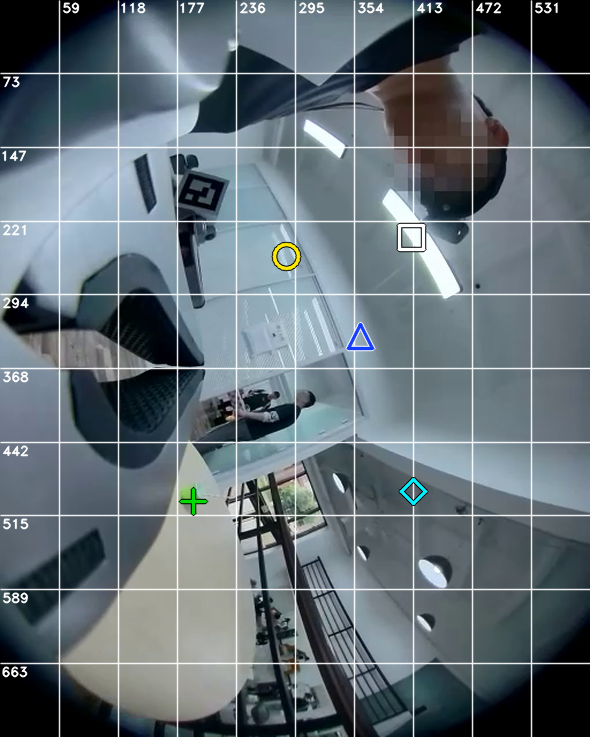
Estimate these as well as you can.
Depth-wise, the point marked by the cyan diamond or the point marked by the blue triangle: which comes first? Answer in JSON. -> {"result": "point marked by the blue triangle"}
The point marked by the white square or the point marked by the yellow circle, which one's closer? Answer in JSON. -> {"result": "point marked by the white square"}
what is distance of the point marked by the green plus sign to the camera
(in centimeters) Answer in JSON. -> {"result_cm": 49}
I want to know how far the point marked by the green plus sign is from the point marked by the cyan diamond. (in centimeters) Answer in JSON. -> {"result_cm": 434}
